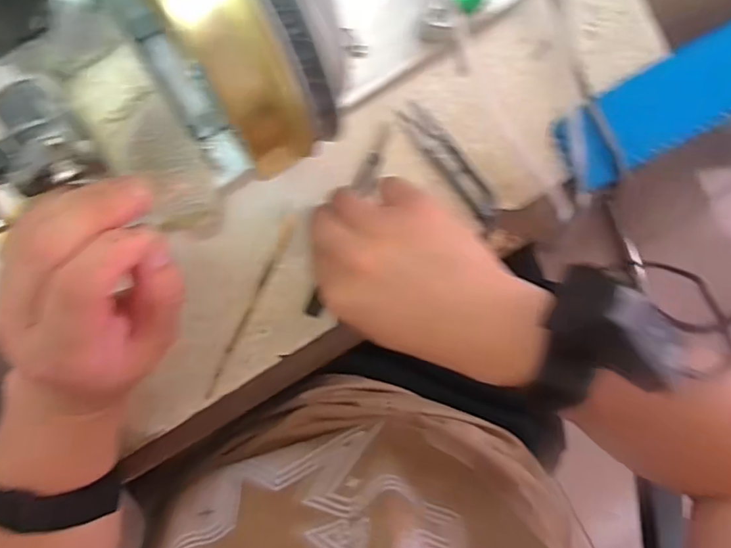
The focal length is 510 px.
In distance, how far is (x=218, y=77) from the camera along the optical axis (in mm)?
186

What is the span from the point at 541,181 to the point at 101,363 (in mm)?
329

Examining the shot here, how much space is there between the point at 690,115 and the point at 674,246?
1.02 metres

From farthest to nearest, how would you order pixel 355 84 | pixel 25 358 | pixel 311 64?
1. pixel 355 84
2. pixel 25 358
3. pixel 311 64

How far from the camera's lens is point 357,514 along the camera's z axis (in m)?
0.33

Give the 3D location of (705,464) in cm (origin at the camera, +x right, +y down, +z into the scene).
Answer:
(19.0, 10.7, 30.6)

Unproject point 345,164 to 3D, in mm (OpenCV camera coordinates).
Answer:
(-15, -80, 378)

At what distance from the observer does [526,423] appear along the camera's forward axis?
533 mm

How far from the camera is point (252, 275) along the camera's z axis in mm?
368

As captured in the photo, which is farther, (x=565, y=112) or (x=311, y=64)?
(x=565, y=112)

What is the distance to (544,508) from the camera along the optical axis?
0.48 m

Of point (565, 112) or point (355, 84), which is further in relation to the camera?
point (565, 112)

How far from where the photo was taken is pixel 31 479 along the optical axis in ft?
0.94

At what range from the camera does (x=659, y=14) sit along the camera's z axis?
434 millimetres

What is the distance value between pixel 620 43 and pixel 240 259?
340 mm

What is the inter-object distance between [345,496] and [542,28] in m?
0.37

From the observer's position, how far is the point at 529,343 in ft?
0.92

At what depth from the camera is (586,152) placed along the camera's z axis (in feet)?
1.32

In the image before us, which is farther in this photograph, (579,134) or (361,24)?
(579,134)

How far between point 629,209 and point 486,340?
1.24 meters

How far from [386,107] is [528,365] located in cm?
20.9

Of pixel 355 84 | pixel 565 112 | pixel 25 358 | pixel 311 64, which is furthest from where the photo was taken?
pixel 565 112

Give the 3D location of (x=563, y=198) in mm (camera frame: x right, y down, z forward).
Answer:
(152, -59, 411)
